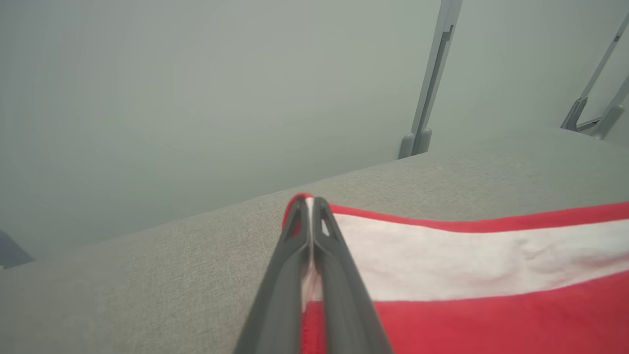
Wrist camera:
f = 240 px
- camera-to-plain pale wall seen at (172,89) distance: 393 mm
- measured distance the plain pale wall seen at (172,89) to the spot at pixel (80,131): 158 mm
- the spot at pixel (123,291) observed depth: 174 mm
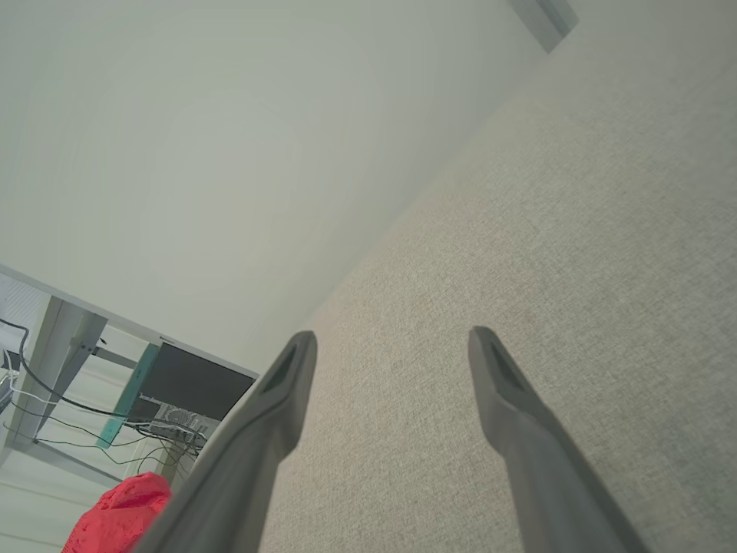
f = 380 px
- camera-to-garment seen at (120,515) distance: 415 mm
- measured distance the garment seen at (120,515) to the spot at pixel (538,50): 863 mm
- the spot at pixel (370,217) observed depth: 767 mm
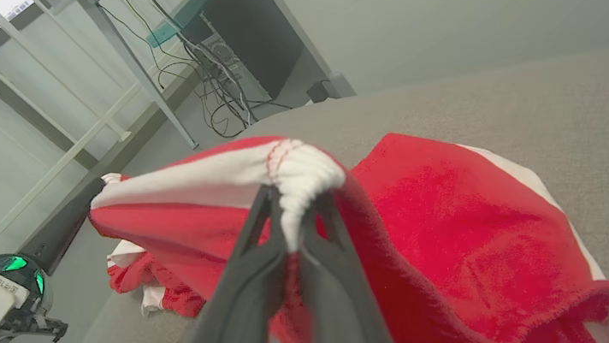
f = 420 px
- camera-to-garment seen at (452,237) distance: 276 mm
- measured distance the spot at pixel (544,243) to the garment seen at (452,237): 53 mm
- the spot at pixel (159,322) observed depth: 460 mm
